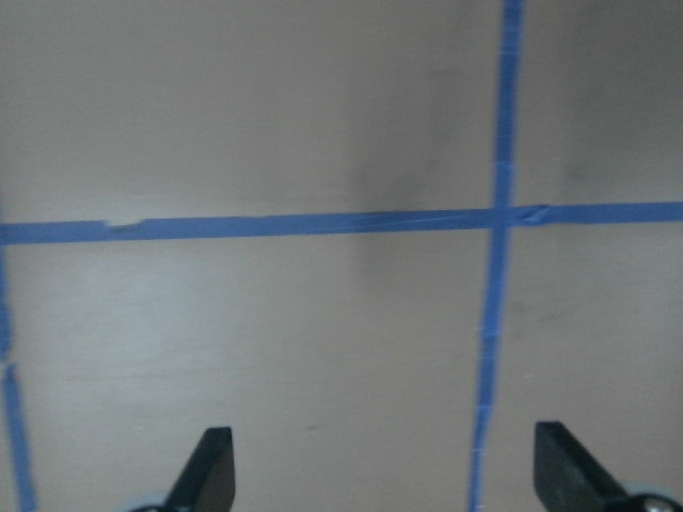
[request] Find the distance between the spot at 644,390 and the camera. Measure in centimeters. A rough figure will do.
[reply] About 27 cm from the camera.
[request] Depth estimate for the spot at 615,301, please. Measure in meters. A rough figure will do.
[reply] 0.26 m from the camera.
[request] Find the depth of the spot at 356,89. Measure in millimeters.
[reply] Maybe 230 mm.
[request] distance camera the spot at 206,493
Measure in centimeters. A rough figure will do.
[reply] The depth is 12 cm.
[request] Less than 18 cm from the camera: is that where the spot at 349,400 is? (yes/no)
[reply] No
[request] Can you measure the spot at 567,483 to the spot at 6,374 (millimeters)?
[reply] Roughly 255 mm in a straight line.
